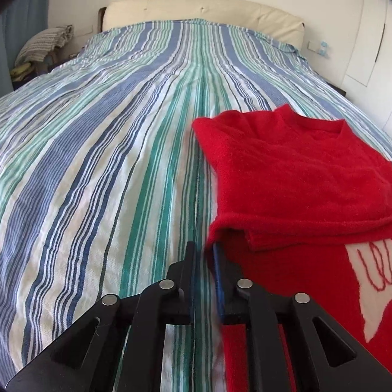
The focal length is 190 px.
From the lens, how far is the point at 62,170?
0.156 meters

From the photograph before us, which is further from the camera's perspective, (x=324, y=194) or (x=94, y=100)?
(x=94, y=100)

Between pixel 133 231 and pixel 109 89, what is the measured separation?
34.4 cm

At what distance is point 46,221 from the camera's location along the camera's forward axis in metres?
0.120

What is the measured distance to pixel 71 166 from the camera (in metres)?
0.159

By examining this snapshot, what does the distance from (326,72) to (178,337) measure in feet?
7.073

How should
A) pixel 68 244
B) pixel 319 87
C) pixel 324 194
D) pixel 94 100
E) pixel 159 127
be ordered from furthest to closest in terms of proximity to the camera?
1. pixel 319 87
2. pixel 94 100
3. pixel 159 127
4. pixel 324 194
5. pixel 68 244

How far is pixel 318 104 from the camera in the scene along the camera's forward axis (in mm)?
382

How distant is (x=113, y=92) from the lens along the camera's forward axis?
0.301 meters

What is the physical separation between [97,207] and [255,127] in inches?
7.96

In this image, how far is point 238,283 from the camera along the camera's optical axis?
78 mm

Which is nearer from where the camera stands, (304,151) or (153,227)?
(153,227)

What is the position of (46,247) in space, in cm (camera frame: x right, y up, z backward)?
(-11.6, -3.9, -10.6)

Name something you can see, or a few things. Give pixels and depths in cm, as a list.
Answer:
- sweater (310, 187): 15.1 cm

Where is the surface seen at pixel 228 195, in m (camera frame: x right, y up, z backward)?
(0.024, 0.000, -0.137)

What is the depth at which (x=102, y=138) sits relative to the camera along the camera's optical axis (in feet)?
0.641

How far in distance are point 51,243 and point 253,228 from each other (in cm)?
15.5

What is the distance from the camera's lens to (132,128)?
0.700ft
